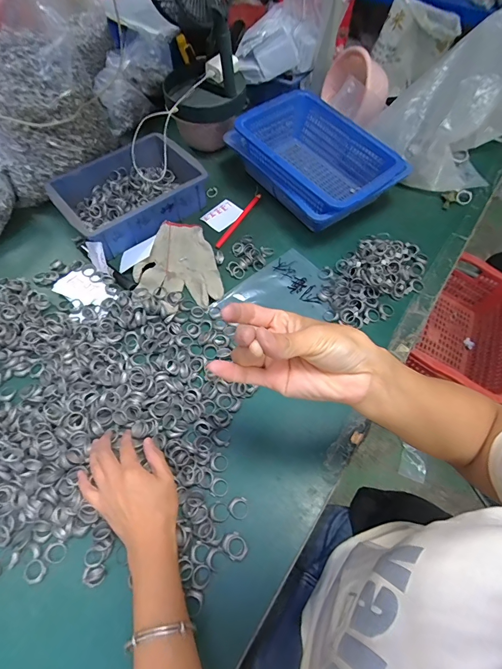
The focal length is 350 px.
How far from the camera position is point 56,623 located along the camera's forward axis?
0.366m

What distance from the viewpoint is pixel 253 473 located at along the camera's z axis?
43.6 cm

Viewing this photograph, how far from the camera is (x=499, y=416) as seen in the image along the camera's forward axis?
1.169 feet

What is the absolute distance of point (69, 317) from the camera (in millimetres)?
552

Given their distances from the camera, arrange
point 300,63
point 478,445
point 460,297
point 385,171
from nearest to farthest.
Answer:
point 478,445 < point 385,171 < point 300,63 < point 460,297

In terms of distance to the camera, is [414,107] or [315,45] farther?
[315,45]

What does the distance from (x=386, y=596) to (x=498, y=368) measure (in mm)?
991

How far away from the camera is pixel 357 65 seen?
74.4cm

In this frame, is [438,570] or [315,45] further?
[315,45]

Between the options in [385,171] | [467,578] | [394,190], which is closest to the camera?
[467,578]

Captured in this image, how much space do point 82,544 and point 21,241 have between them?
0.552m

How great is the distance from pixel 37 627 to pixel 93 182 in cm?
68.4

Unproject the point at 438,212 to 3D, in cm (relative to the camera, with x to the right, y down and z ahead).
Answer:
(36.5, -23.8, 67.9)

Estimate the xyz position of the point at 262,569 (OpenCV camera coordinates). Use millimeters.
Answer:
(13, 259, 385)

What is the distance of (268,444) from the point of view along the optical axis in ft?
1.496

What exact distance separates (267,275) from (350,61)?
0.551 m

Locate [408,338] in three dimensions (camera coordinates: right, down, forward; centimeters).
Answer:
(23.8, 0.7, 52.8)

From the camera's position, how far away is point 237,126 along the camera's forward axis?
622 millimetres

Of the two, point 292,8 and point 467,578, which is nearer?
point 467,578

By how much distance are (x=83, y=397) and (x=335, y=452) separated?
13.41 inches

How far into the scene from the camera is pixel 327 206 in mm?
574

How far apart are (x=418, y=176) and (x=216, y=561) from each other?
2.387ft

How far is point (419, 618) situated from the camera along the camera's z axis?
0.724 feet
